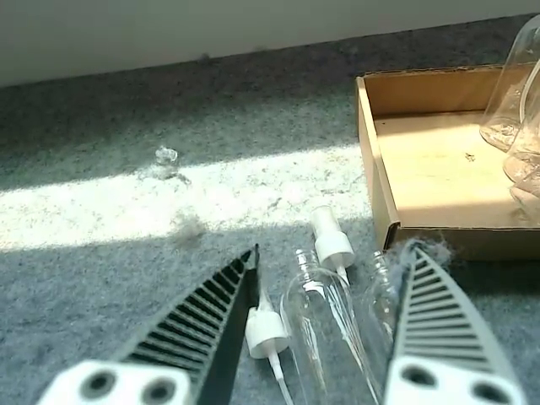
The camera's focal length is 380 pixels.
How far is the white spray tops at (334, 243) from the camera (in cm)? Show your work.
True span ≈ 2.1 cm
Endpoints: (316, 249), (348, 239)
Apparent span = √((348 − 316)² + (249 − 239)²) = 34 px
Depth = focal length × true span ÷ apparent span = 380 × 2.1 ÷ 34 = 23.5 cm
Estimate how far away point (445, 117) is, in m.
0.326
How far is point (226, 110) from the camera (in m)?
0.363
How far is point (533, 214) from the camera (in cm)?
25.8
